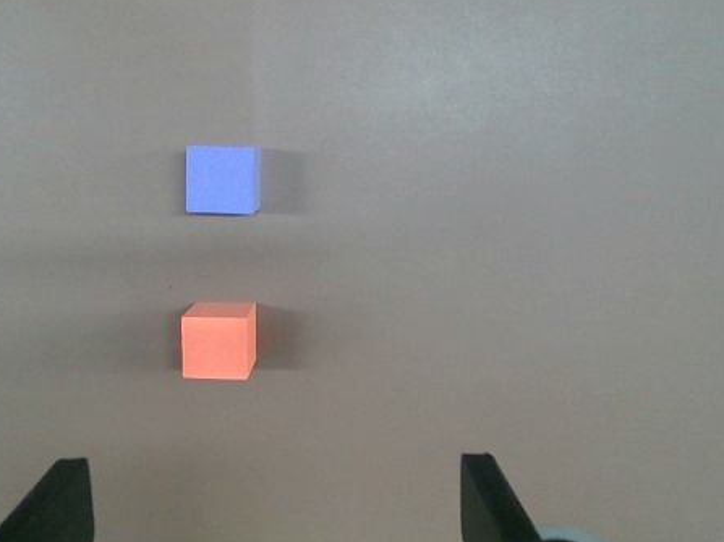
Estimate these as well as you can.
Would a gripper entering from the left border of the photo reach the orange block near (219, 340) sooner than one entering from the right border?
yes
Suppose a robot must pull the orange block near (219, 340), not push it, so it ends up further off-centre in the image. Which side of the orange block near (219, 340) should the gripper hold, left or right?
left
